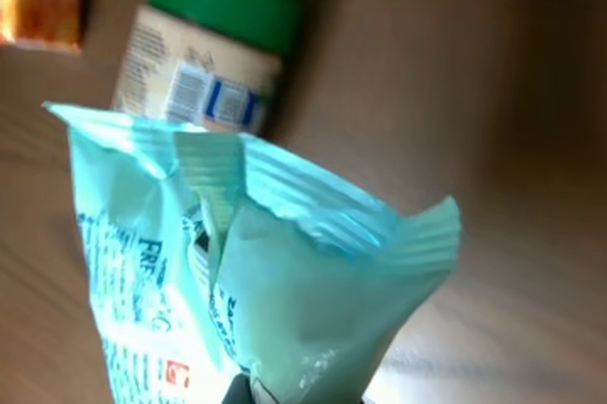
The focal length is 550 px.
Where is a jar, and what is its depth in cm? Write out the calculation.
Location: (213, 32)
Opposite edges: (134, 26), (277, 76)
Apparent size = √((277 - 134)² + (76 - 26)²) = 151 px
Real size ≈ 6.3 cm
Depth = focal length · real size / apparent size = 550 · 6.3 / 151 = 22.9 cm
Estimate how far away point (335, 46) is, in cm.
25.7
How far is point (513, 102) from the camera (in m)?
0.229
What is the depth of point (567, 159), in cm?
22.4
